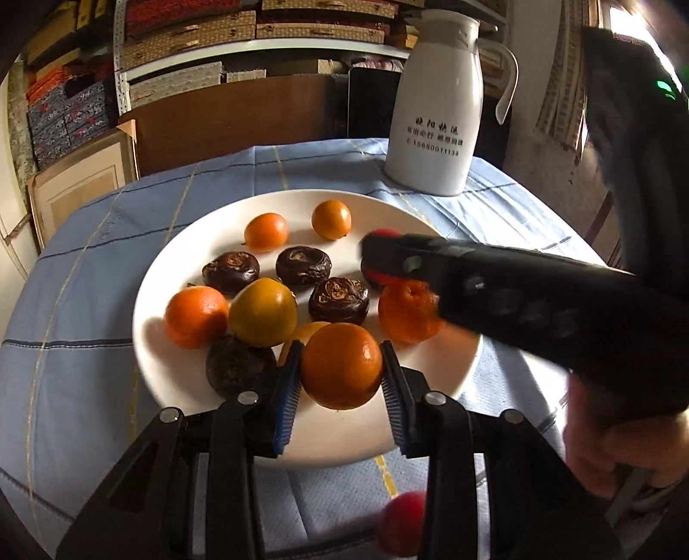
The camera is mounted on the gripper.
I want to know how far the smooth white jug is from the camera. Somewhere near 28.7 centimeters.
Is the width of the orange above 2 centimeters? yes
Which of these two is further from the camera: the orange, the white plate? The white plate is further.
